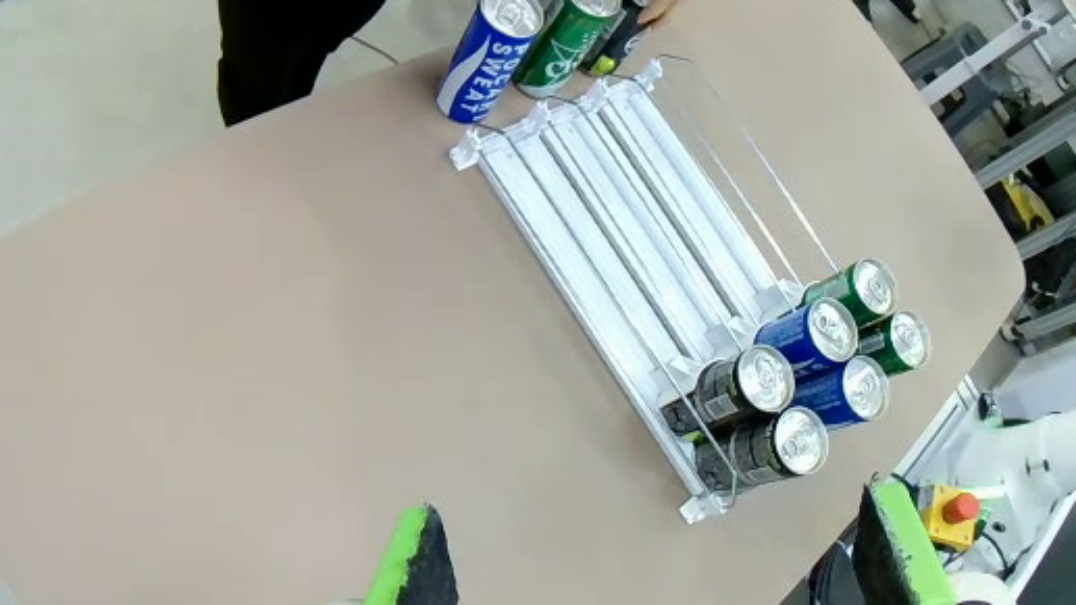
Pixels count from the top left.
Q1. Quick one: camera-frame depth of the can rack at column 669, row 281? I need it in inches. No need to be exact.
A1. 27 in.

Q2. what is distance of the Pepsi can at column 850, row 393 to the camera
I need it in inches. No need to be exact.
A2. 22 in.

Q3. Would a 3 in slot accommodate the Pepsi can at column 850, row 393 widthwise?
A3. Yep.

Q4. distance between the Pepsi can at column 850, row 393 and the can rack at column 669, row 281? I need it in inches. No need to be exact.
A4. 8 in.

